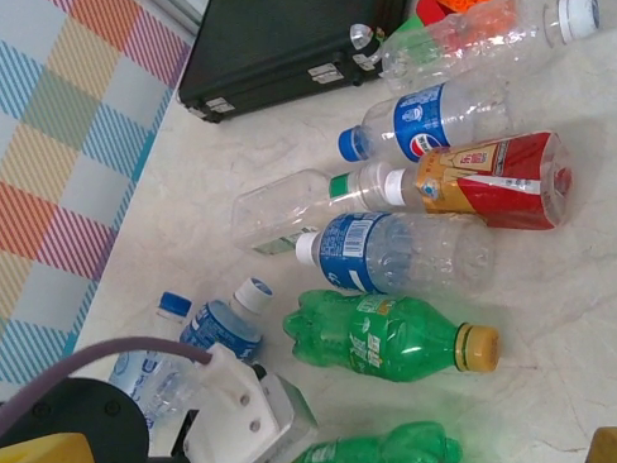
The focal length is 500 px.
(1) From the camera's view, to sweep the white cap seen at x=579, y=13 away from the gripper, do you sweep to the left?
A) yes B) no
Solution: B
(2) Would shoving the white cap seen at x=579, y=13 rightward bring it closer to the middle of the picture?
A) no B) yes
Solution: A
